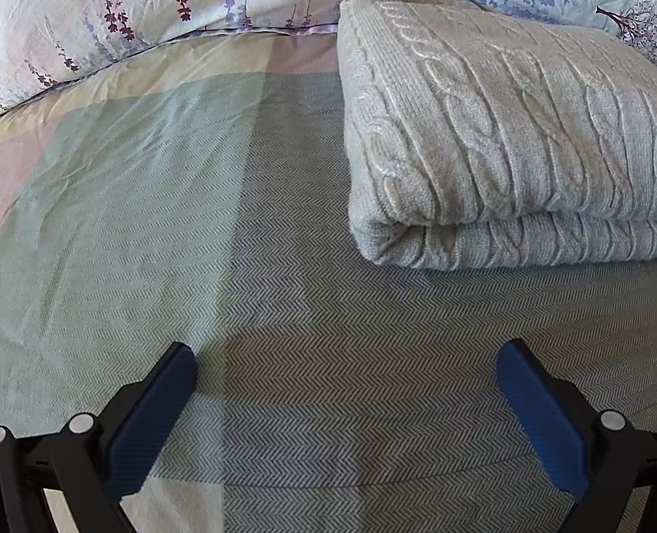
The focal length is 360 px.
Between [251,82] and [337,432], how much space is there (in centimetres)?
19.5

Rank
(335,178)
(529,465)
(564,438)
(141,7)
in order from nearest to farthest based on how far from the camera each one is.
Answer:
(564,438) → (529,465) → (335,178) → (141,7)

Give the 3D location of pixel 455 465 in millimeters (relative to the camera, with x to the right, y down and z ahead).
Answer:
(36, 59, 90)

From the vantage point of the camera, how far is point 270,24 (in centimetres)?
24.1

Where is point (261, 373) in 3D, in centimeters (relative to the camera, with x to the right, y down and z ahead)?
(-2.1, 3.4, 11.0)

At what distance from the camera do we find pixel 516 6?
0.757 feet

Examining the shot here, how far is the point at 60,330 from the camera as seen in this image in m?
0.12

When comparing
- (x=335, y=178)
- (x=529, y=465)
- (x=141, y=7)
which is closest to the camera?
(x=529, y=465)

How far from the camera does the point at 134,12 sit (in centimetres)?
20.2

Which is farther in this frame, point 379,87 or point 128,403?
point 379,87

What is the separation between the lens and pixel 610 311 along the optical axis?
0.365ft

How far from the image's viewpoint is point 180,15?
0.726 feet

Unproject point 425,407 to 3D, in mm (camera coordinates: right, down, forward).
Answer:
(29, 43, 101)

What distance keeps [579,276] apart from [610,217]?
28 millimetres

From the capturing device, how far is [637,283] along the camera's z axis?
116mm

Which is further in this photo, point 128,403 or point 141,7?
point 141,7

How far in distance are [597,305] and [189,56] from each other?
295mm

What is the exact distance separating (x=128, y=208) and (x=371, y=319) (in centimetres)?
12.3

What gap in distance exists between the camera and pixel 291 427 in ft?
0.33

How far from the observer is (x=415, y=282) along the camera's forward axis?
0.415ft

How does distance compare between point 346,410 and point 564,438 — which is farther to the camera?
point 346,410

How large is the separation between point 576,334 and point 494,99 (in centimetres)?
8.9

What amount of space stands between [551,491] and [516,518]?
0.01 meters
